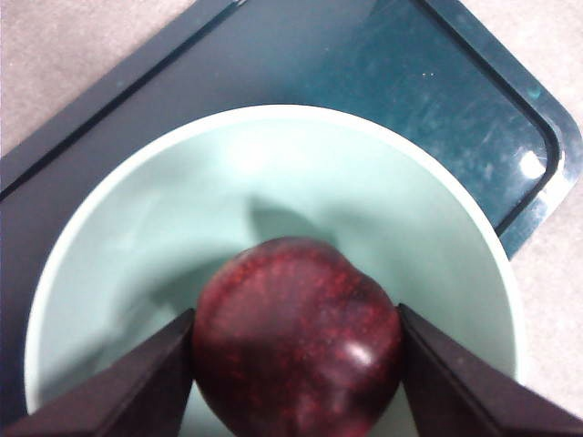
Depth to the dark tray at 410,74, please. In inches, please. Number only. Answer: 7.1
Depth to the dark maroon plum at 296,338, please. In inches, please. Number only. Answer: 3.6
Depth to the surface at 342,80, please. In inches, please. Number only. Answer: 6.9
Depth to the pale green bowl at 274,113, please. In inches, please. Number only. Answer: 4.6
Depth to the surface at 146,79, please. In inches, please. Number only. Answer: 6.6
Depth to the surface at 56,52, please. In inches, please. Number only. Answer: 6.5
